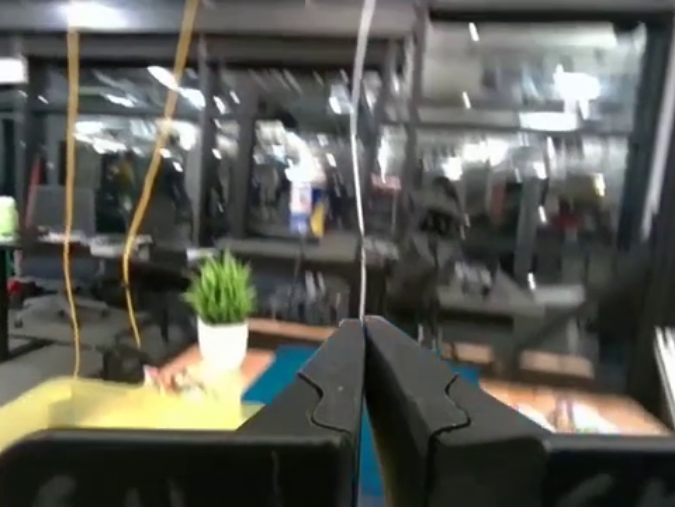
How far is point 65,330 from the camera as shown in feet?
11.19

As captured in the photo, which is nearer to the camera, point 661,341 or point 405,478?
point 405,478

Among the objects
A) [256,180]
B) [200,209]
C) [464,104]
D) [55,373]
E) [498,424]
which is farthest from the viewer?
[200,209]

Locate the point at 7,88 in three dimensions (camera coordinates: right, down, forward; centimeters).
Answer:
(-270.9, -135.9, 354.9)

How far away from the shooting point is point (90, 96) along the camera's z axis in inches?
141.61

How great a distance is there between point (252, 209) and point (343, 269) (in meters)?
0.32

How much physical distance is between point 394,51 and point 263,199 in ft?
6.97

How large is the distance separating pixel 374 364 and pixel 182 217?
366.3cm

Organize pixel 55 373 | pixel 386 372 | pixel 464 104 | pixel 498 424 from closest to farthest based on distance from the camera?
pixel 498 424 → pixel 386 372 → pixel 55 373 → pixel 464 104

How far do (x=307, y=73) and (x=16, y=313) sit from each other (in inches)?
123.26

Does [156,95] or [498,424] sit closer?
[498,424]

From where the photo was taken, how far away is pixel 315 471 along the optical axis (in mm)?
35

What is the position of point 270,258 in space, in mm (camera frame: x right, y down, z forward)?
(-165, 12, 1113)

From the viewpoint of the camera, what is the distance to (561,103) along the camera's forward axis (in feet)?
10.18

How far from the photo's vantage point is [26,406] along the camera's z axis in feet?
1.37

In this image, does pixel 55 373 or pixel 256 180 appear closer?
pixel 256 180

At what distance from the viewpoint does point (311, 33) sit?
302.7 cm

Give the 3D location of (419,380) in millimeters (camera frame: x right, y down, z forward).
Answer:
(13, 20, 72)

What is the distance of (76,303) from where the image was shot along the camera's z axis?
12.315ft

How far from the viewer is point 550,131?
3100mm

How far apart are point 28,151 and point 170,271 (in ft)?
8.55

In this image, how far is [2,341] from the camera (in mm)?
2788

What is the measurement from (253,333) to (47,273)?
11.325 feet
